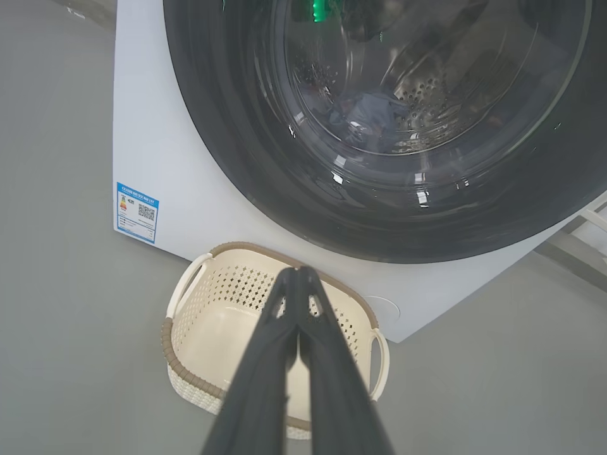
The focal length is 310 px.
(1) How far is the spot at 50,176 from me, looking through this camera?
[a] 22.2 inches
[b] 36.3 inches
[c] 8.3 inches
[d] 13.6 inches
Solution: a
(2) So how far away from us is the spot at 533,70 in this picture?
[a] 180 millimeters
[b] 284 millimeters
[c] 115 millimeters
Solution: b
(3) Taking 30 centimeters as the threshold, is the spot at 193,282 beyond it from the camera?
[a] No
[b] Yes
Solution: b
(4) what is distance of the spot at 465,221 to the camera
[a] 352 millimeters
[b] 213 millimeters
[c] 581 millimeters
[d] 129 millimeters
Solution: a
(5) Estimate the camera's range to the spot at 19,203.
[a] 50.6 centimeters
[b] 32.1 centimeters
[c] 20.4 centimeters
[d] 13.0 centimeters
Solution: a
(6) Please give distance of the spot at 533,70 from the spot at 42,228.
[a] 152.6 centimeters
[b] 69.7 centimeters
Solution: b
